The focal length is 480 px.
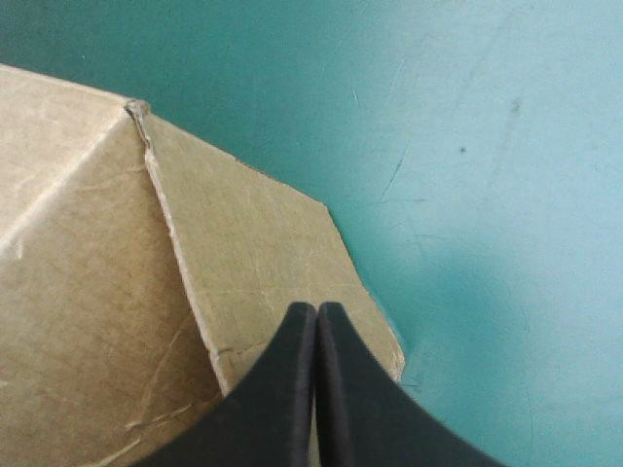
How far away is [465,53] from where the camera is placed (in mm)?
283

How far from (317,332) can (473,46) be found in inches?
9.32

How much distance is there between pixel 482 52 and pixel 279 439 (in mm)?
269

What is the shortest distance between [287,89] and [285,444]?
276 mm

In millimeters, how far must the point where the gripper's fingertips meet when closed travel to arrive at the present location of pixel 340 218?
180

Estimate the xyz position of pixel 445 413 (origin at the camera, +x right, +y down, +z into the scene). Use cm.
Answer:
(7.6, 11.4, 27.2)

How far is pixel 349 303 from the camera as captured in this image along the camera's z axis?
0.242m

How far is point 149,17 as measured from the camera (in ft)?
1.151

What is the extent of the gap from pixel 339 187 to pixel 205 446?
0.244 meters

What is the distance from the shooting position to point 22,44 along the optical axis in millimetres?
385

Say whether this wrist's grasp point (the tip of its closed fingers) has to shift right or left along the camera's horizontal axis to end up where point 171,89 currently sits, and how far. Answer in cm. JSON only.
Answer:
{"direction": "left", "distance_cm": 10.0}

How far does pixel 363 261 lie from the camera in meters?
0.292

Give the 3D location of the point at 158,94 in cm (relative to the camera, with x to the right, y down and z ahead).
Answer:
(-10.9, -8.3, 34.5)

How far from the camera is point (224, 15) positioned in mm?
333

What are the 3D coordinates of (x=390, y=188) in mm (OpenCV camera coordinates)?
(49, -14, 291)

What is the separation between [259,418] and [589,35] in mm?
280

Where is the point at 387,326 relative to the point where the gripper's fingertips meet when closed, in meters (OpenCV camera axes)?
(0.044, 0.036, 0.163)

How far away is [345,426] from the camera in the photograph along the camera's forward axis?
69mm

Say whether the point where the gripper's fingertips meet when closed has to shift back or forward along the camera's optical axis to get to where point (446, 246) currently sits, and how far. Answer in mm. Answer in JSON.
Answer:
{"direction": "forward", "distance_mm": 156}

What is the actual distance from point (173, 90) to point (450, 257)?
0.219 meters

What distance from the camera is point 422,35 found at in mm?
291

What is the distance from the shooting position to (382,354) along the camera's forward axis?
0.817ft
